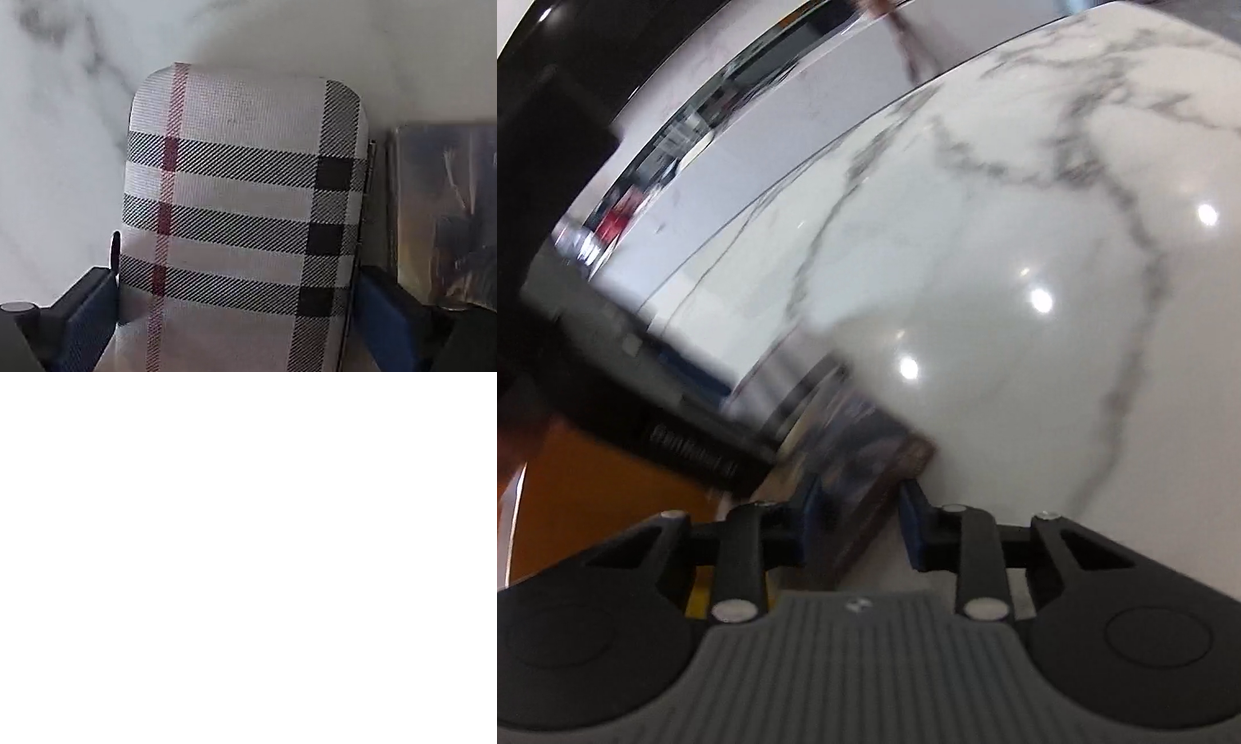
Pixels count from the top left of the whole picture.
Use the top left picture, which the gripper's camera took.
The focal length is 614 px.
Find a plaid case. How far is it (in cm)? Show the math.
Location: (239, 243)
Opposite edges: (118, 247), (353, 271)
Size in the image = sqrt((353 - 118)^2 + (271 - 247)^2) = 236 px
True size ≈ 5.3 cm
Distance = focal length * true size / size in the image = 614 * 5.3 / 236 = 13.8 cm
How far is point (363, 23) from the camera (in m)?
0.153
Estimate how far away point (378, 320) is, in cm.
11.9
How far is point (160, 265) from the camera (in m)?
0.133
